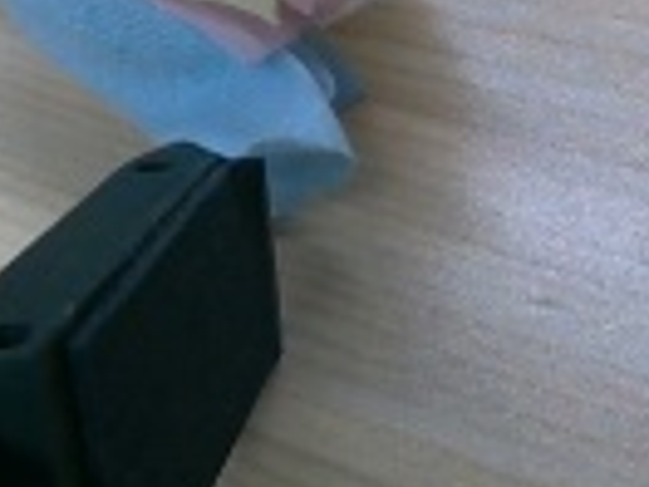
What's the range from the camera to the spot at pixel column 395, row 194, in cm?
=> I'd estimate 11.1 cm.
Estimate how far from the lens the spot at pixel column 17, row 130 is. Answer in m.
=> Its depth is about 0.124 m.
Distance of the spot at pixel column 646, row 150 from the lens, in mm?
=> Its depth is about 107 mm.
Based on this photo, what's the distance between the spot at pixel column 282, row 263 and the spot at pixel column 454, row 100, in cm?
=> I get 2.5 cm.
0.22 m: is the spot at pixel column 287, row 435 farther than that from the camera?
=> No
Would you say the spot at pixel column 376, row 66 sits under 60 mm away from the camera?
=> No
